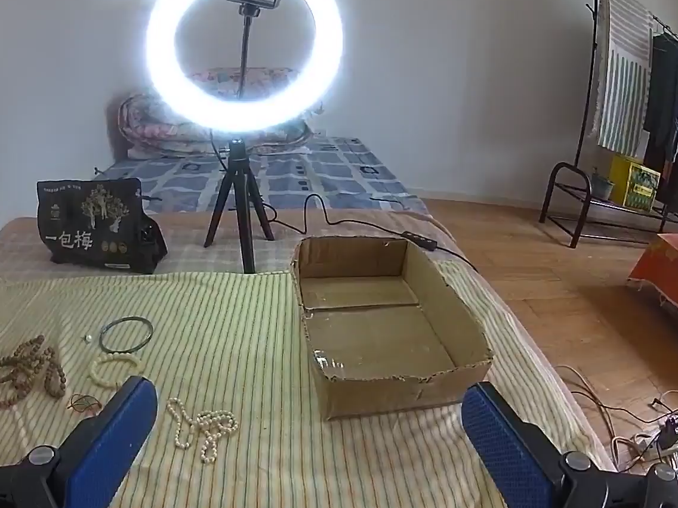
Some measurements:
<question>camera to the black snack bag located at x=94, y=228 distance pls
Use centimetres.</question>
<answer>That's 51.2 cm.</answer>
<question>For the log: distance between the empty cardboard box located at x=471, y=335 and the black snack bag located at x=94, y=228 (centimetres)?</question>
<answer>~55.0 cm</answer>
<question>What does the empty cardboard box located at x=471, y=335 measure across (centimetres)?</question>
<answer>I'd say 18.7 cm.</answer>
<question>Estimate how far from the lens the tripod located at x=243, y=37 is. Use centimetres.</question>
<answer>Looks like 40.8 cm.</answer>
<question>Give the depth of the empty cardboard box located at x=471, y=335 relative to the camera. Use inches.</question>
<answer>13.9 in.</answer>
